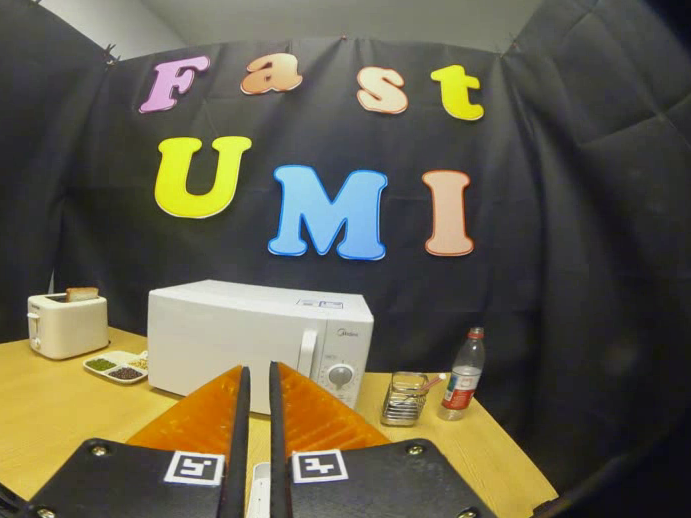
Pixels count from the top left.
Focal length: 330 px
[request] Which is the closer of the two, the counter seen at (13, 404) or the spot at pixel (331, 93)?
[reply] The counter seen at (13, 404).
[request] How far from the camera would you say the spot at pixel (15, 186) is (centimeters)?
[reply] 65.1cm from the camera.
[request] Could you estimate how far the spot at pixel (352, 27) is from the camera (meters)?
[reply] The spot at pixel (352, 27) sits about 1.990m away.
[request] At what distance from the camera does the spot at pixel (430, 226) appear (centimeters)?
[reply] 96.2cm from the camera.
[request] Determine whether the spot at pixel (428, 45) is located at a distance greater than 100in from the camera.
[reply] No
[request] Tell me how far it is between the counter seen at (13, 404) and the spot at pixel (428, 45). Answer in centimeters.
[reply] Approximately 179.9cm.
